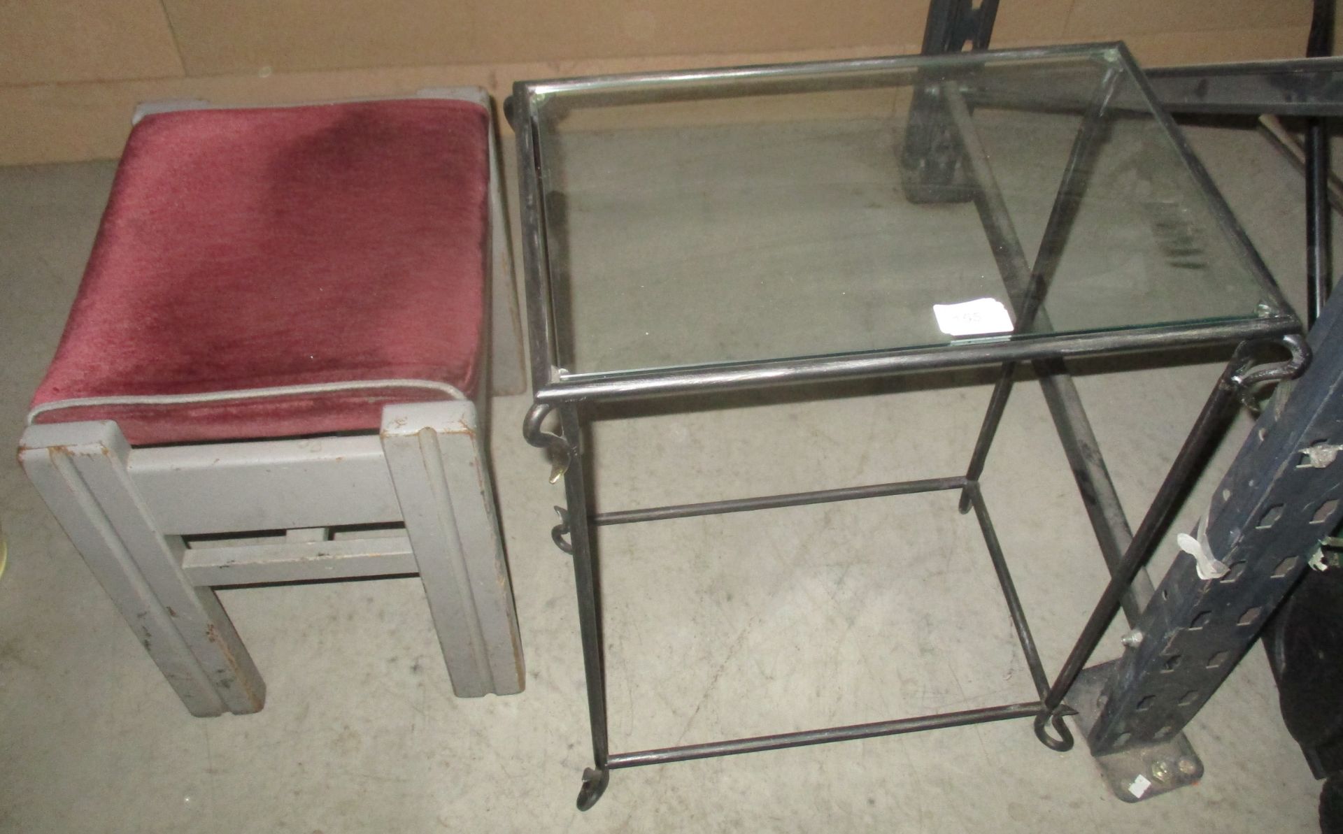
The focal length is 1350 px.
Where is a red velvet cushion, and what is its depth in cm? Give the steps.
Position in the image: (282, 268)
Edges: (36, 392), (487, 187)
Apparent size = √((487 − 36)² + (392 − 187)²) = 495 px
Actual size ≈ 36.2 cm
Depth = focal length × actual size ÷ apparent size = 1350 × 36.2 ÷ 495 = 98.7 cm
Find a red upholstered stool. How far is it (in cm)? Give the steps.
Position in the image: (289, 375)
Edges: (230, 708), (332, 106)
Apparent size = √((332 − 230)² + (708 − 106)²) = 611 px
Actual size ≈ 44.0 cm
Depth = focal length × actual size ÷ apparent size = 1350 × 44.0 ÷ 611 = 97.2 cm
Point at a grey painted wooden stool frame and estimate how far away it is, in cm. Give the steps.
Position in the image: (299, 502)
Edges: (89, 561), (487, 476)
Apparent size = √((487 − 89)² + (561 − 476)²) = 407 px
Actual size ≈ 29.2 cm
Depth = focal length × actual size ÷ apparent size = 1350 × 29.2 ÷ 407 = 96.9 cm
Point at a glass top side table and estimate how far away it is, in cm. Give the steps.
Position in the image: (871, 270)
Edges: (527, 286), (1252, 249)
Apparent size = √((1252 − 527)² + (286 − 249)²) = 726 px
Actual size ≈ 53.0 cm
Depth = focal length × actual size ÷ apparent size = 1350 × 53.0 ÷ 726 = 98.6 cm
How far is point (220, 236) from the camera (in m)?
1.00
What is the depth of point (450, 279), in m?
0.99
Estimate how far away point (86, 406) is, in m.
0.91
